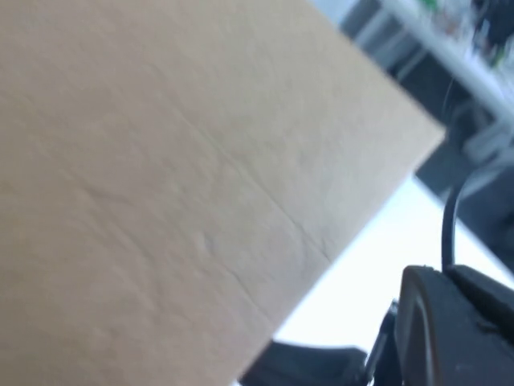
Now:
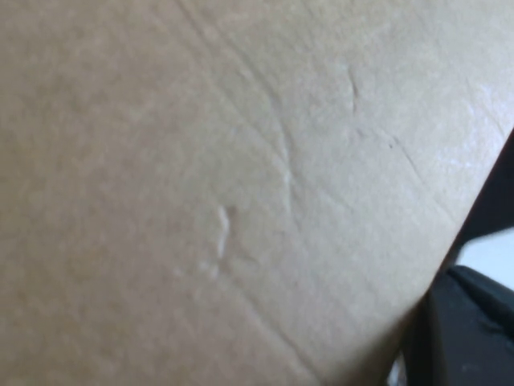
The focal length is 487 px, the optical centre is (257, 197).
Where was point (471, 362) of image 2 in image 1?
on the gripper
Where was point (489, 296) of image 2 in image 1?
on the gripper
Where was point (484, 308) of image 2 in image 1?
on the gripper
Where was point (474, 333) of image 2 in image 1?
on the gripper
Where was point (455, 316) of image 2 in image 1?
on the gripper
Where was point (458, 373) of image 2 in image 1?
on the gripper
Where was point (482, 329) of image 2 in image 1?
on the gripper
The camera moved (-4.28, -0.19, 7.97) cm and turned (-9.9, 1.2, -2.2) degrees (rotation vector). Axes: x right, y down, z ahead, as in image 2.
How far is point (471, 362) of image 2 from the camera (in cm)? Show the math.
Same point in image 1: it moves with the camera, so can't triangulate
Depth ~ 7.5 cm
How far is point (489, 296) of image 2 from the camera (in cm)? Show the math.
Same point in image 1: it moves with the camera, so can't triangulate
Depth ~ 9.8 cm
